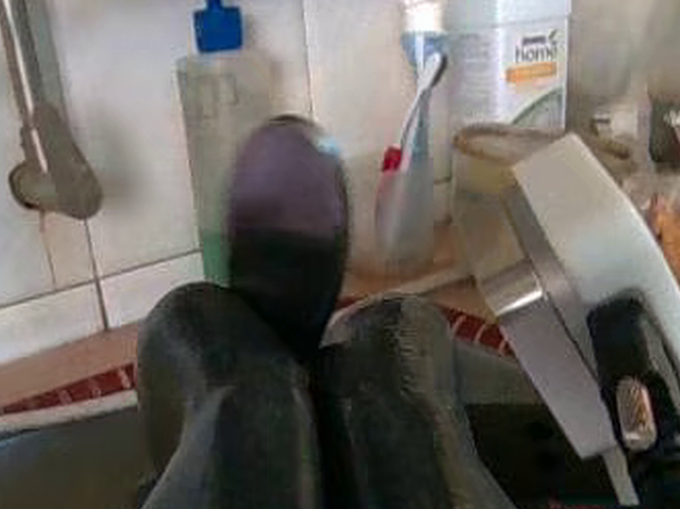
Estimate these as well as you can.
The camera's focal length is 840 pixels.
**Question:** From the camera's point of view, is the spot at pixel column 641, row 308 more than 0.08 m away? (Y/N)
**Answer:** Y

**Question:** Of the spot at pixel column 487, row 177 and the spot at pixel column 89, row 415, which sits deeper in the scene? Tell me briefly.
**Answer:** I'd go with the spot at pixel column 487, row 177.

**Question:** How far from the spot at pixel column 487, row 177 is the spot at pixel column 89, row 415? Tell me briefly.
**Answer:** Approximately 0.288 m.

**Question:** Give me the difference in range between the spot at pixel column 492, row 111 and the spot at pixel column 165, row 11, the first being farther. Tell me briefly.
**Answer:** Roughly 0.106 m farther from the camera.

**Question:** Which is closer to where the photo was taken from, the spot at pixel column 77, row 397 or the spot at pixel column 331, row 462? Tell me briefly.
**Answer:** Should be the spot at pixel column 331, row 462.

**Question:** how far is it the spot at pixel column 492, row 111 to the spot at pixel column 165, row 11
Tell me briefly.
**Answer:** I'd say 0.254 m.

